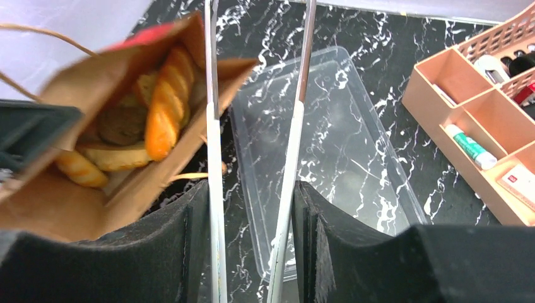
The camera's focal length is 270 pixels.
Input: will need to grip the fake bread at pixel (168,117), how wide is it
Report lengths in mm. Answer in JSON.
Output: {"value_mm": 47}
Input: How distant is the fake bread at pixel (168,117) from the paper bag at pixel (67,211)? Report lengths in mm. Answer in JSON.
Output: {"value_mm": 169}
Input: How long does the fake bread at pixel (168,117) measure from end to end? Report lengths in mm. Answer in JSON.
Output: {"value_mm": 150}
Input: What depth does the camera see the fake bread at pixel (168,117) at? Report lengths in mm. Answer in JSON.
Output: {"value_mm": 349}
